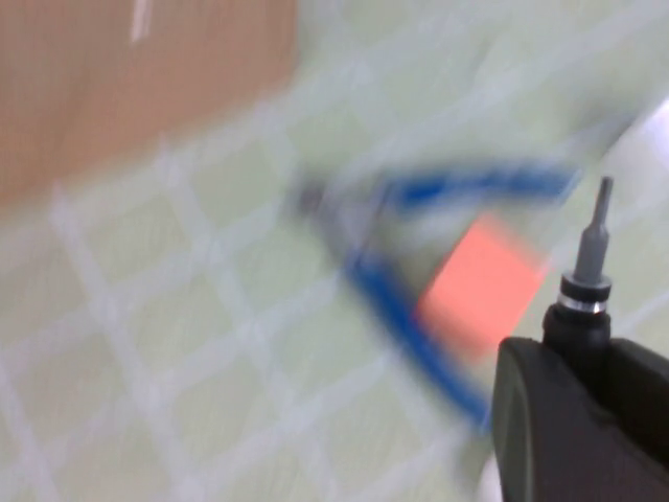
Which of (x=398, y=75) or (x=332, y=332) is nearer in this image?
(x=332, y=332)

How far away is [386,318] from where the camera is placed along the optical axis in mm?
298

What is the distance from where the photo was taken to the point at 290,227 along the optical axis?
12.11 inches

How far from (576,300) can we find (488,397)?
19.2 centimetres

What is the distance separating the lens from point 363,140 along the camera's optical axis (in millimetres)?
320

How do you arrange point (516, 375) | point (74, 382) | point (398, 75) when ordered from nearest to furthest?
1. point (516, 375)
2. point (74, 382)
3. point (398, 75)

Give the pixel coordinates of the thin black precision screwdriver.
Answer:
[587, 263]

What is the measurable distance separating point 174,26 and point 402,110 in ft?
0.42

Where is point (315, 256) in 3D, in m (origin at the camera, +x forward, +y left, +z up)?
(0.305, 0.008, 0.004)

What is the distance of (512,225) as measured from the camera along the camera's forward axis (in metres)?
0.31

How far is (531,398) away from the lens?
8.8 centimetres

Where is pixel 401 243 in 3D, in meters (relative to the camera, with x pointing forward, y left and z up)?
(0.308, -0.035, 0.011)

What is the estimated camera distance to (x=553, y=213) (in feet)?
1.04

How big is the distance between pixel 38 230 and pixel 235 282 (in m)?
0.09

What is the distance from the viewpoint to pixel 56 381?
0.928 ft

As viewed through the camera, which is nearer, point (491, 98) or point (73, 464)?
point (73, 464)

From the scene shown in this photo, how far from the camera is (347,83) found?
327 millimetres

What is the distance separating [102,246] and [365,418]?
146mm
